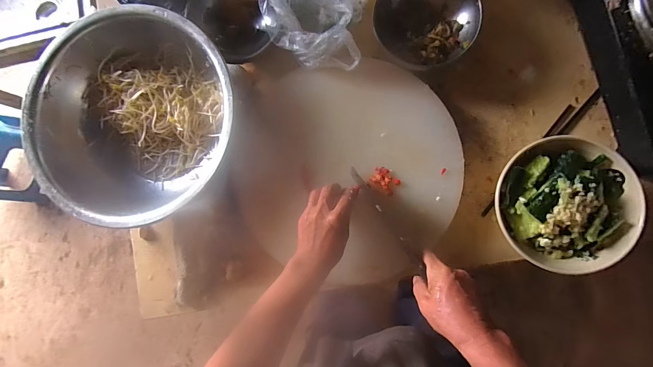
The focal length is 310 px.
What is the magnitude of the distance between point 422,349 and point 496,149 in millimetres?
364

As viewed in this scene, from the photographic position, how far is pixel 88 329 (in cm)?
153.5

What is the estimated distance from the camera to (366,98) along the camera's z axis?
21.79 inches

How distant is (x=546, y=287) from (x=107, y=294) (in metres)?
1.920

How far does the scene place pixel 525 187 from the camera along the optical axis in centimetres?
47.6

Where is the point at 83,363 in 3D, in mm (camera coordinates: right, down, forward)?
(-1199, 892, 1542)

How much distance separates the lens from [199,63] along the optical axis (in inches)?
23.40

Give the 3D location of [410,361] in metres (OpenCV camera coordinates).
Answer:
(0.125, 0.263, 0.461)

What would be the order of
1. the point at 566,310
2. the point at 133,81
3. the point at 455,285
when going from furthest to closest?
the point at 566,310, the point at 133,81, the point at 455,285

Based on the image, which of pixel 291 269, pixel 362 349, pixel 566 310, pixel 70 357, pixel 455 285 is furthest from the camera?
pixel 70 357

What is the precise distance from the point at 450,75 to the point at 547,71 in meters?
0.177

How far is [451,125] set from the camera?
527 mm

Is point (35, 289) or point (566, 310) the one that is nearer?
point (566, 310)

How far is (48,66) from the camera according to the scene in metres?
0.540

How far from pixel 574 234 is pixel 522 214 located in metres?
0.072

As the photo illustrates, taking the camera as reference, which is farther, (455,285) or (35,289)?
(35,289)

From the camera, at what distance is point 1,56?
0.906 meters

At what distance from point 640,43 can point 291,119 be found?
0.533 m

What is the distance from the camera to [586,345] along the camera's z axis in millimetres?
1216

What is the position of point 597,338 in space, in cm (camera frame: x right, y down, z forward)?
(105.2, 60.1, 120.9)

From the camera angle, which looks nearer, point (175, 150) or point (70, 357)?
point (175, 150)

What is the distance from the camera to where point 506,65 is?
0.561 meters

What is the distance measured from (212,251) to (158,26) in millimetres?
418
